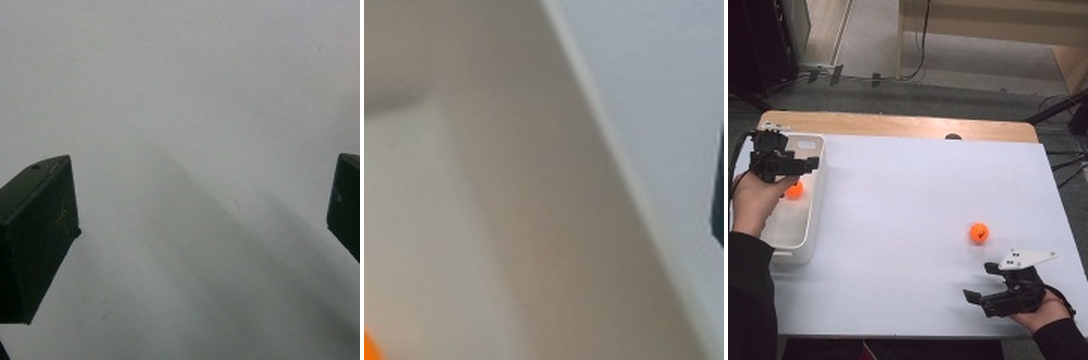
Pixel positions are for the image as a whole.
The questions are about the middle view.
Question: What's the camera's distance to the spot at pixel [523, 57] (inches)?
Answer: approx. 6.1 inches

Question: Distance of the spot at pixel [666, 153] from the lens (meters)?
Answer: approx. 0.248 meters

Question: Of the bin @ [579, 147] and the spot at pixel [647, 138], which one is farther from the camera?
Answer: the spot at pixel [647, 138]

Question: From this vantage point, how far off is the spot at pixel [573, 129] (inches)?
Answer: approx. 5.5 inches

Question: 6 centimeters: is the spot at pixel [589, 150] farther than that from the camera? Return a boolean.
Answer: true

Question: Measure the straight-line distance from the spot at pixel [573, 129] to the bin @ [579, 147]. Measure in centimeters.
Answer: approx. 0.4 centimeters

